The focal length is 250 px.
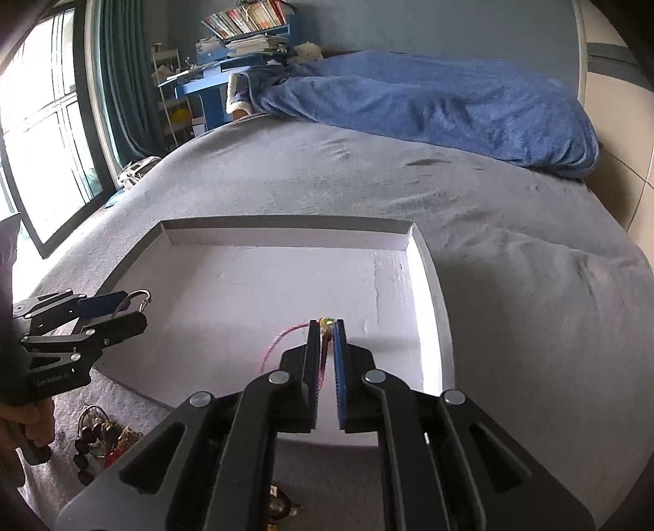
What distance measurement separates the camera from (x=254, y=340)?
7.12 inches

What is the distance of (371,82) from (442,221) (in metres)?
0.707

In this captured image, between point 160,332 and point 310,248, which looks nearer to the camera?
point 160,332

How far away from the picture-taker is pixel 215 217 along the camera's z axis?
0.821 feet

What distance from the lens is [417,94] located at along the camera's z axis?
0.625 metres

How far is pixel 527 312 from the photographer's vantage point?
0.182 m

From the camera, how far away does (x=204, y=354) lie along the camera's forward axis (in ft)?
0.561

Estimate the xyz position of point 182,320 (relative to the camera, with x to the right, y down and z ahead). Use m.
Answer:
(-0.125, 0.047, 0.195)

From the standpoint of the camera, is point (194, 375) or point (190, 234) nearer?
point (194, 375)

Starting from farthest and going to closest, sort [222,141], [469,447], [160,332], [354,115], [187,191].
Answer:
[354,115]
[222,141]
[187,191]
[160,332]
[469,447]

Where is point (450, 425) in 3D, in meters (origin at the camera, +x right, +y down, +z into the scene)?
(0.036, 0.045, 0.055)

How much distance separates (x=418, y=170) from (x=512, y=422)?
425mm

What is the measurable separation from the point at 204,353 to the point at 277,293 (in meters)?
0.081

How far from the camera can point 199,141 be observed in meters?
0.578

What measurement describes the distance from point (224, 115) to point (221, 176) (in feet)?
5.304

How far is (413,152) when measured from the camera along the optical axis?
521 millimetres

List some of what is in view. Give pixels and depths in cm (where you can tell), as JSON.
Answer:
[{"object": "tray", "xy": [285, 222], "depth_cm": 24.4}, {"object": "pink cord bracelet", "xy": [282, 336]}]

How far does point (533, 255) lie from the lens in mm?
240
